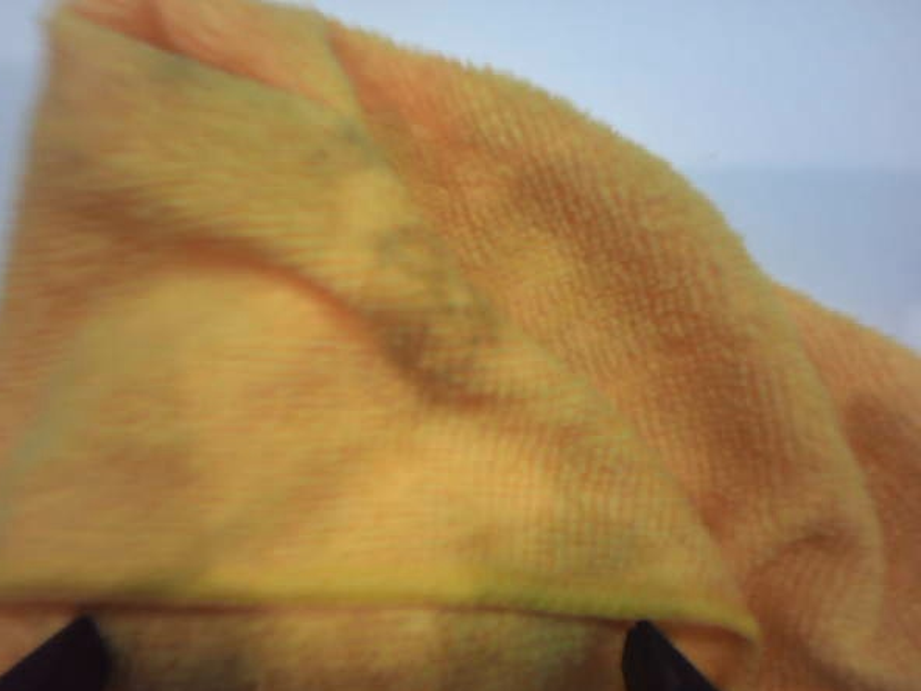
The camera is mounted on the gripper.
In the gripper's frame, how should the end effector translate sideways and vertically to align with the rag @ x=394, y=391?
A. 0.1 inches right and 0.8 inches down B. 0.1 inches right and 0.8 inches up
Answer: B
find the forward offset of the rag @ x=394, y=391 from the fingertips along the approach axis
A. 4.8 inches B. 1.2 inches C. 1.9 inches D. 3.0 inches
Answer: B
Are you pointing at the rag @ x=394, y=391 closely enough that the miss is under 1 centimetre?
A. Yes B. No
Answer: B
